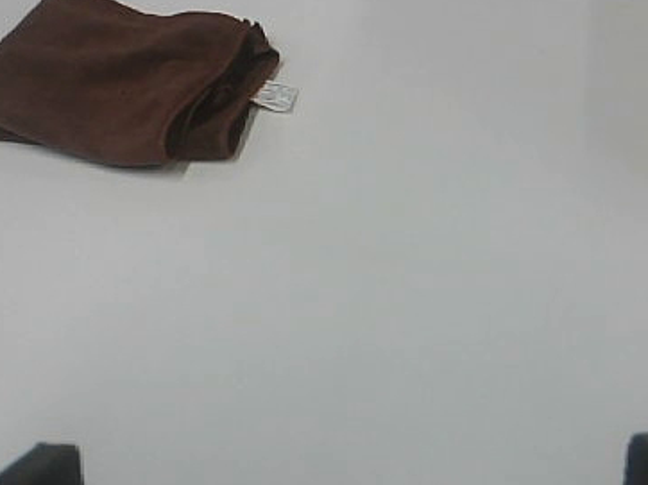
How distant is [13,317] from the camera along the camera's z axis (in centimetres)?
47.0

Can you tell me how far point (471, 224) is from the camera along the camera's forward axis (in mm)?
502

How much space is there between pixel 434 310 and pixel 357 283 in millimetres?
44

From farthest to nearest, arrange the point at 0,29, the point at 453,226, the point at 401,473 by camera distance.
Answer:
the point at 0,29, the point at 453,226, the point at 401,473

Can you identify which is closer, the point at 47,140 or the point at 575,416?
the point at 575,416

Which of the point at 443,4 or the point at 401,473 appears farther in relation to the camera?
the point at 443,4

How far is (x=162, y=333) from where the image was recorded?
0.459 m

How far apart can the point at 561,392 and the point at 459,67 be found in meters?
0.261

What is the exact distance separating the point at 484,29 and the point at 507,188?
160 mm

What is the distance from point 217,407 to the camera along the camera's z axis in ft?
1.403

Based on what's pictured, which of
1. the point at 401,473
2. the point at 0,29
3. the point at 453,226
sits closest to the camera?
the point at 401,473

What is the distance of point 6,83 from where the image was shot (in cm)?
58.3

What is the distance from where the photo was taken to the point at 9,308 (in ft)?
1.556

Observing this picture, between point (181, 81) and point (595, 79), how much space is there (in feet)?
0.883

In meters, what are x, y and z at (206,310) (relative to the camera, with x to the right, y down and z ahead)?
(-0.061, 0.036, 0.468)

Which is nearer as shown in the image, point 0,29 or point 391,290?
point 391,290

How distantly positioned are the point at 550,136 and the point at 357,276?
0.164 metres

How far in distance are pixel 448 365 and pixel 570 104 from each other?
0.222 m

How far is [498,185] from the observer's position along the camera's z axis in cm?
52.3

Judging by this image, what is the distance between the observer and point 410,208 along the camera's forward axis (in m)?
0.513

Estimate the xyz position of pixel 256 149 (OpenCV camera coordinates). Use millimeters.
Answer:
(-41, -57, 552)

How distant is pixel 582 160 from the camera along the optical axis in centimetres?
53.6

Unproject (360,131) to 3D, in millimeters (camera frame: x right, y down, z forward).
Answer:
(23, -69, 560)
